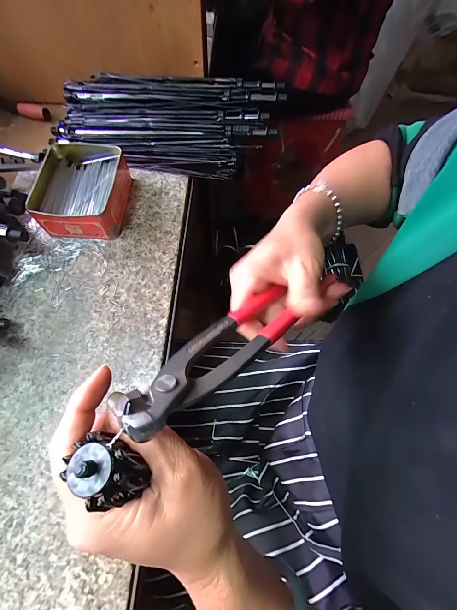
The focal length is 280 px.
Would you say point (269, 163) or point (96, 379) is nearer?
point (96, 379)

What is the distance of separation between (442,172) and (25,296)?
1.489 ft

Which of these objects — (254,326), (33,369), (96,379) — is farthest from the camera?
(33,369)

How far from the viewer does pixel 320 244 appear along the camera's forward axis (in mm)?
217

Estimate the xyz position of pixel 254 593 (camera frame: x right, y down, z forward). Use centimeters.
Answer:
(1.5, 16.4, 15.8)

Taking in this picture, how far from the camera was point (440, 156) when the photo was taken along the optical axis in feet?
0.800

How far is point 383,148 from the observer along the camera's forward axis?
0.944 feet

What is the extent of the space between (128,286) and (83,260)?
0.241 feet

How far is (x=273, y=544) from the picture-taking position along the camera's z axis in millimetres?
342

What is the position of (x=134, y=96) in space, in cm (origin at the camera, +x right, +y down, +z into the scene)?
(-13.5, -30.1, 40.0)

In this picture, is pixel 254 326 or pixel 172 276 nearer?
pixel 254 326

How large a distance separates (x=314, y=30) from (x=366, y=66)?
1.910 feet

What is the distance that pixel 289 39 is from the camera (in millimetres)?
662

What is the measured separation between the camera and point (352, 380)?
0.275m

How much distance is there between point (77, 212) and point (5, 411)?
24.4 centimetres

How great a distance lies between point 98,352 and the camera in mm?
313

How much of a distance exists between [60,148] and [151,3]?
240 mm

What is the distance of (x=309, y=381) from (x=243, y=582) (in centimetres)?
25.5

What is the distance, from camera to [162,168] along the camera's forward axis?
1.362ft

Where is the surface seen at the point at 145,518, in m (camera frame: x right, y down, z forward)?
(-0.038, 0.097, 0.126)

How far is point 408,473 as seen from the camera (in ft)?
0.612

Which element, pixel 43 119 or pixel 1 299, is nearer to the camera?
pixel 1 299

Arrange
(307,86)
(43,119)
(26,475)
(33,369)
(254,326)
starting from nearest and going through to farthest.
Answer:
(254,326) → (26,475) → (33,369) → (43,119) → (307,86)
